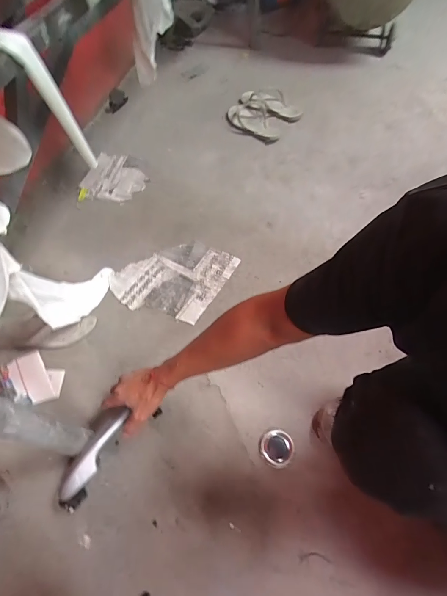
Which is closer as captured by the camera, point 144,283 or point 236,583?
point 236,583

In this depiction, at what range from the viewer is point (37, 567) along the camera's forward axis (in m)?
0.542

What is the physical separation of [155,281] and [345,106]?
0.927 m

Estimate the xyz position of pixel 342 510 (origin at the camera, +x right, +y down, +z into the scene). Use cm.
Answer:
(20.7, 37.0, 58.1)

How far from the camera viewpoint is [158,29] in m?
0.770

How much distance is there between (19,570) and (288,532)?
1.459 feet

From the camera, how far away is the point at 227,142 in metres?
1.142

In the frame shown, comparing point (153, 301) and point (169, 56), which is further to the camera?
point (169, 56)

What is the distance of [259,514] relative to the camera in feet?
1.899

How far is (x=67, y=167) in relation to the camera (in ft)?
3.131

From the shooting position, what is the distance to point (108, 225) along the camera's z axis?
965mm

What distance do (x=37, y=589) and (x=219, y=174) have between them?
1.019m

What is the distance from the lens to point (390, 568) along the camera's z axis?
0.536 metres

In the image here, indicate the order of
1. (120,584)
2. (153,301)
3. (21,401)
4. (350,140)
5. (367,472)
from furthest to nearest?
(350,140) > (153,301) > (21,401) > (120,584) > (367,472)

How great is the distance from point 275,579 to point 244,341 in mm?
399

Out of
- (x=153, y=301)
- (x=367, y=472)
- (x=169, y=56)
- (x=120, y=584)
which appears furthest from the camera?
(x=169, y=56)

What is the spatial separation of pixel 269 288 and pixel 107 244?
1.596 feet

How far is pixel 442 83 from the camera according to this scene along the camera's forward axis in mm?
1265

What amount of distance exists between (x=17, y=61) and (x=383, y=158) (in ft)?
3.297

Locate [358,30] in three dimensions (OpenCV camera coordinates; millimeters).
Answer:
(492, -972, 1214)

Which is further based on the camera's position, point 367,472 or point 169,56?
point 169,56

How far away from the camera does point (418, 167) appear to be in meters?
1.068

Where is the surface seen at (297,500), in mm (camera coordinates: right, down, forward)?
(130, 357, 589)
